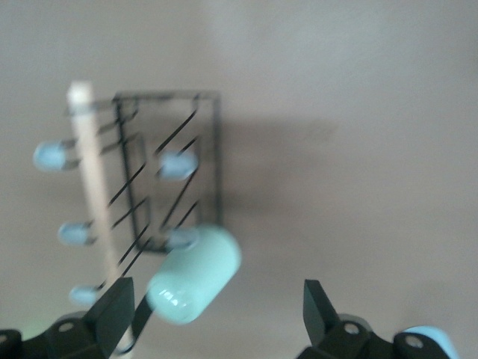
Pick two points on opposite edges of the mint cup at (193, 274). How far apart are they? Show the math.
Real span ≈ 6.5 cm
Opposite edges: (169, 253), (217, 294)
Apparent span = √((217 − 169)² + (294 − 253)²) = 63 px
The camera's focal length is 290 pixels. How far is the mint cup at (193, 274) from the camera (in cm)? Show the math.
Depth = focal length × real span ÷ apparent span = 290 × 6.5 ÷ 63 = 29.9 cm
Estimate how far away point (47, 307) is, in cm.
50.8
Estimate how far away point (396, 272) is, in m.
0.40
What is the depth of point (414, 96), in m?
0.33
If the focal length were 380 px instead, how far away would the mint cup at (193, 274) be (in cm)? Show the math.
Depth = focal length × real span ÷ apparent span = 380 × 6.5 ÷ 63 = 39.2 cm
